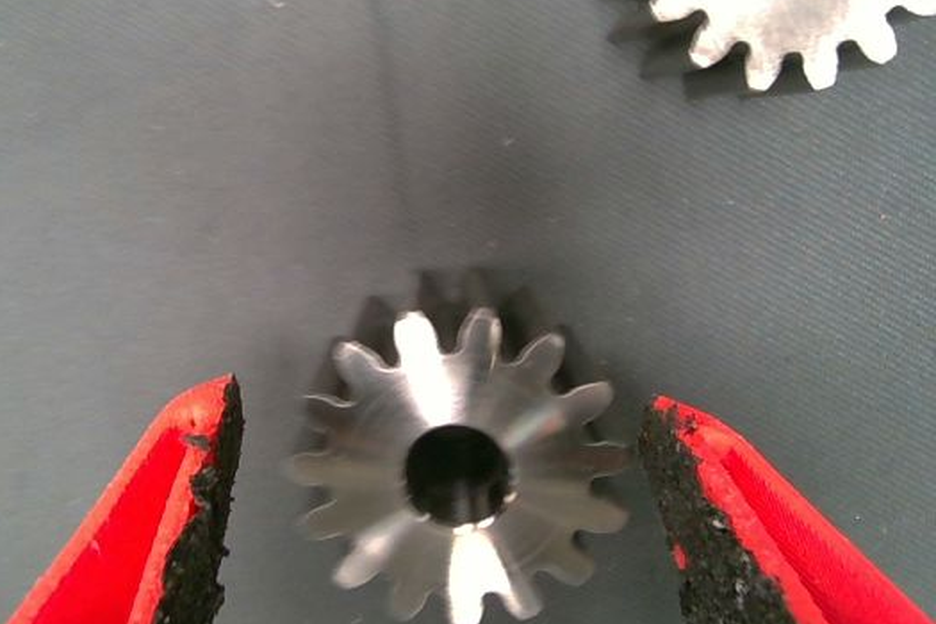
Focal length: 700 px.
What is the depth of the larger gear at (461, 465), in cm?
10.8
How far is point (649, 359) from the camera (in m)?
0.132
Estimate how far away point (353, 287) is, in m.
0.134
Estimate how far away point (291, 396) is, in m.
0.140
